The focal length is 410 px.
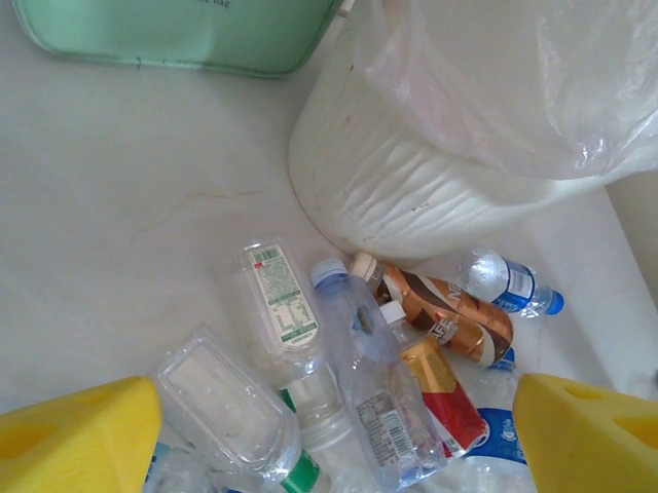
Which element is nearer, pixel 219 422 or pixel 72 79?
pixel 219 422

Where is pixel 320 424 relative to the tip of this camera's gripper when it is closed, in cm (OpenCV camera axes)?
(-0.8, 9.4, 19.6)

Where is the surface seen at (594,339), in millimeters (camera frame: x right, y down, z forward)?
(353, 125, 533)

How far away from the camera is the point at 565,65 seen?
0.171 m

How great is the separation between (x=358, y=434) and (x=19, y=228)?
28.6 centimetres

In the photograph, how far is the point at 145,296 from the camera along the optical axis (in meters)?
0.311

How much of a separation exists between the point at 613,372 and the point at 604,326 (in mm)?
62

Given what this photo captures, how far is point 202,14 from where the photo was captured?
34.3cm

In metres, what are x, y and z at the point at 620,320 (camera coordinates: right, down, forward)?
(0.418, 0.108, 0.575)

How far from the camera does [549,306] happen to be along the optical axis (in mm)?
456

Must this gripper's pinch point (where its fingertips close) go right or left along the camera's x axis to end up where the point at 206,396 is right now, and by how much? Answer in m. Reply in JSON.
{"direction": "left", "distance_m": 0.079}

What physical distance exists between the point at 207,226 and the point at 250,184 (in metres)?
0.063

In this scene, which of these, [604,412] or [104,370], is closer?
[604,412]

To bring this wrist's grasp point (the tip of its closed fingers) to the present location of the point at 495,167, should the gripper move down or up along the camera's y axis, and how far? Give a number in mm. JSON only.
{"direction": "up", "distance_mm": 78}

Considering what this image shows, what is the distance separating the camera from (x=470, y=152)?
0.219 meters

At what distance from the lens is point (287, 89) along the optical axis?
1.499 feet

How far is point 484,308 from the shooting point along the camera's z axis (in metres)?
0.378

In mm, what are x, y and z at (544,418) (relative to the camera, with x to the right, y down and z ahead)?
(44, 35, 81)

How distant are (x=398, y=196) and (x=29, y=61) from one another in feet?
1.088

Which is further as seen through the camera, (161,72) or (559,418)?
(161,72)

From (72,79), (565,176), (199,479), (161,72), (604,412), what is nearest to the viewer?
(604,412)

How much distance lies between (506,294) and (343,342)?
0.203m

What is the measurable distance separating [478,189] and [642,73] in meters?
0.111

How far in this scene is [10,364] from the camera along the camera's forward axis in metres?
0.259

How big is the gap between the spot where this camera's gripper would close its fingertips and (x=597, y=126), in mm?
176

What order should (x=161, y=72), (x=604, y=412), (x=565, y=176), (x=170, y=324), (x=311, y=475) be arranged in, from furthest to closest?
(x=161, y=72)
(x=170, y=324)
(x=311, y=475)
(x=565, y=176)
(x=604, y=412)

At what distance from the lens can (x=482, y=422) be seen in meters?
0.334
